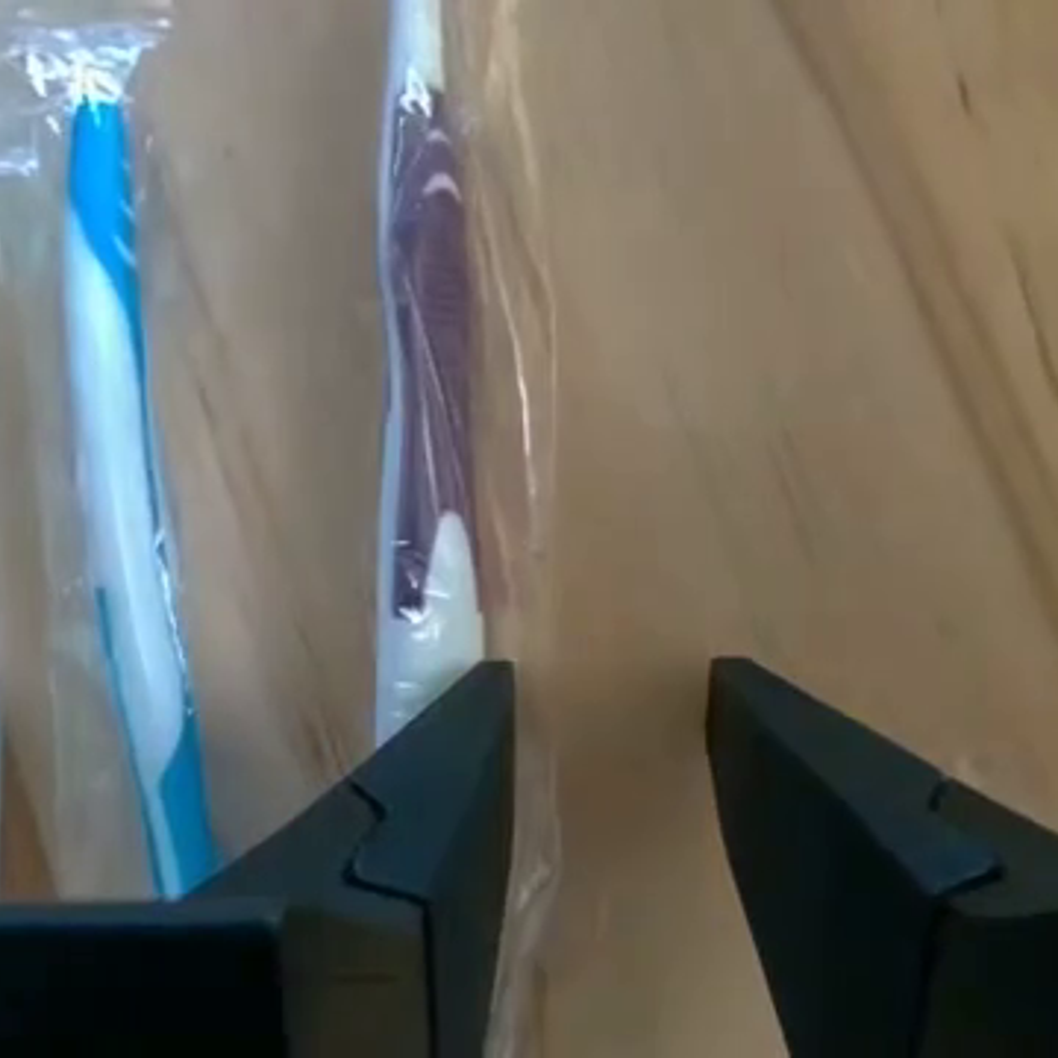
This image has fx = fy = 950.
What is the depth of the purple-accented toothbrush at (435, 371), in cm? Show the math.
True span ≈ 1.0 cm
Edge pixels: (389, 371), (471, 371)
Apparent span = 471 - 389 = 82 px
Depth = focal length · true span / apparent span = 950 · 1.0 / 82 = 11.6 cm
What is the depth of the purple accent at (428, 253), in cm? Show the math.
True span ≈ 5.3 cm
Edge pixels: (424, 95), (435, 529)
Apparent span = √((435 - 424)² + (529 - 95)²) = 434 px
Depth = focal length · true span / apparent span = 950 · 5.3 / 434 = 11.6 cm
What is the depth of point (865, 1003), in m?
0.068
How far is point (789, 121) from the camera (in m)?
0.110
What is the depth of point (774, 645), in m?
0.109
